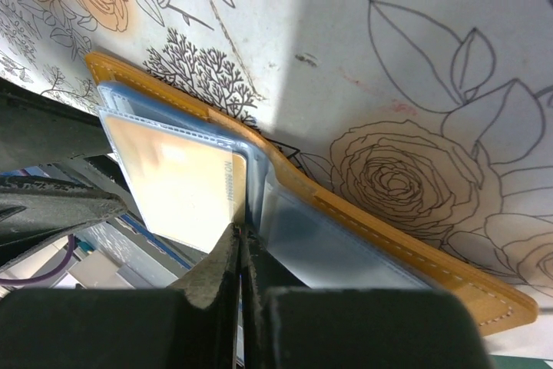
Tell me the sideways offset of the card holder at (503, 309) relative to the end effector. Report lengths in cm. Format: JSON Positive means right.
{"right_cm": 6.5}

